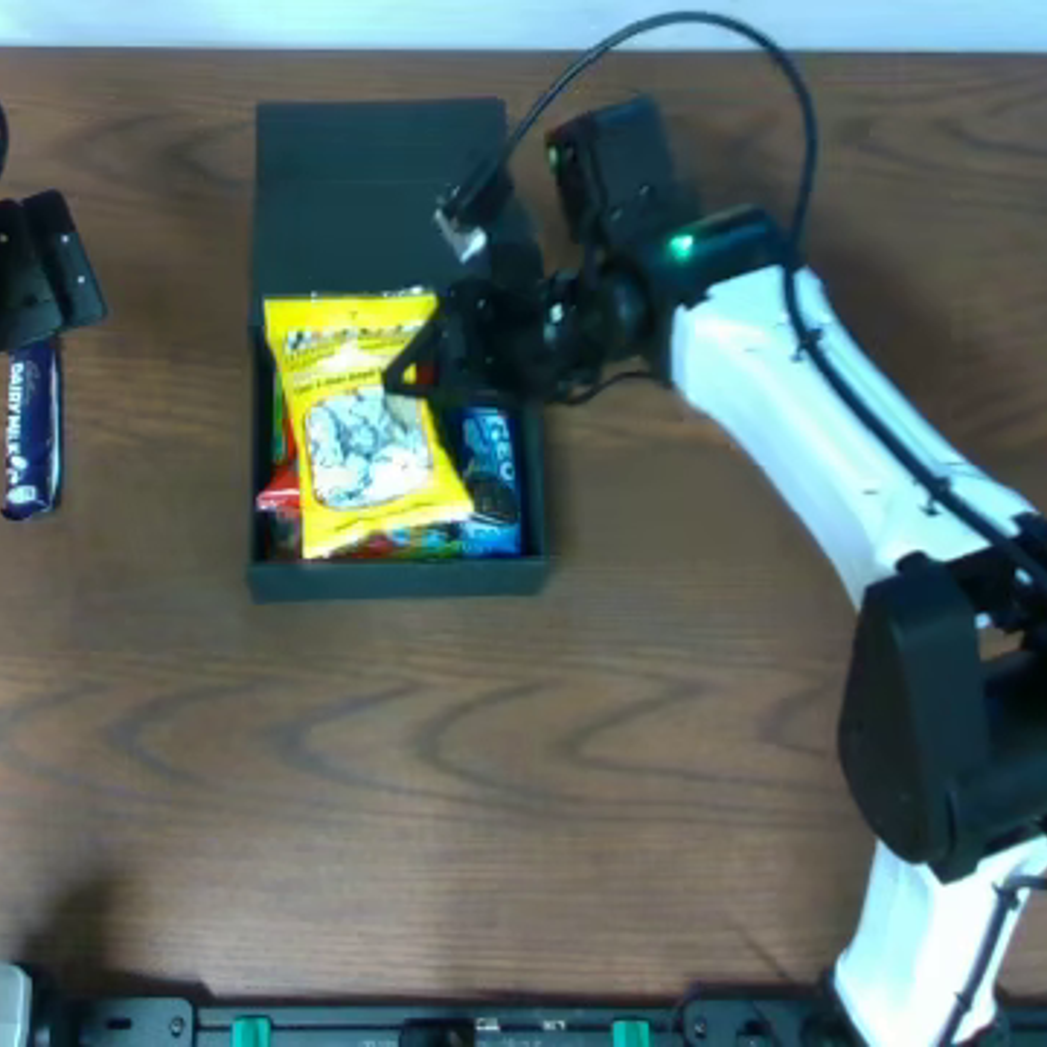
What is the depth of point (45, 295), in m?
0.648
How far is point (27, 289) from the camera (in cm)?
64.6
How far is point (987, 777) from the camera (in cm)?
49.0
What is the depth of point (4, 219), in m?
0.640
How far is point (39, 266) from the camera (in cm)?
64.5
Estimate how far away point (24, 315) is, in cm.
64.8
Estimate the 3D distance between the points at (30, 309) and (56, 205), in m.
0.059
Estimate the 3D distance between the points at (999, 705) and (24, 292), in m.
0.470
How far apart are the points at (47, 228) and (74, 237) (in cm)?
1.6
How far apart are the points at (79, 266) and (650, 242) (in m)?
0.281
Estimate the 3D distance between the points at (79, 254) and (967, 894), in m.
0.501
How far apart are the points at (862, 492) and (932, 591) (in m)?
0.056
